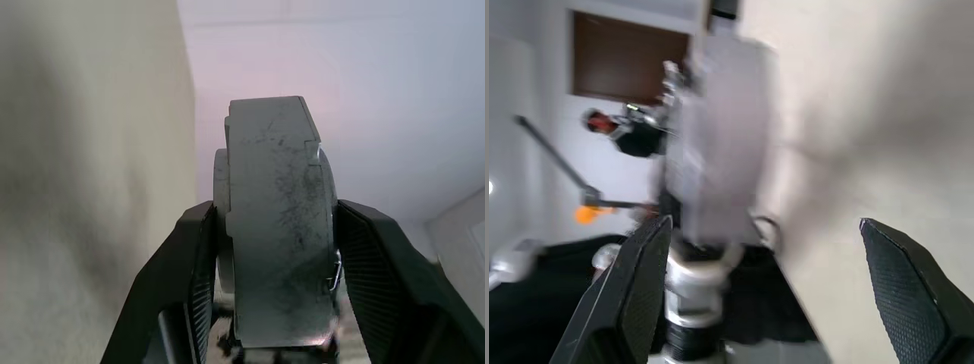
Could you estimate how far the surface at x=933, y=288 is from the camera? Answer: 67 millimeters
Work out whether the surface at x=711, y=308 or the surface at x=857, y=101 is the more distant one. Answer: the surface at x=711, y=308
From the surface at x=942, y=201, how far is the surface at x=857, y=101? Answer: 86 millimeters
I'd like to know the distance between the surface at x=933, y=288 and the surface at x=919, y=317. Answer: 8 millimeters
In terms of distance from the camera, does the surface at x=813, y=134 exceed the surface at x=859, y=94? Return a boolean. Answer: true
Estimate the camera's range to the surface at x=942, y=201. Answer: 137 millimeters
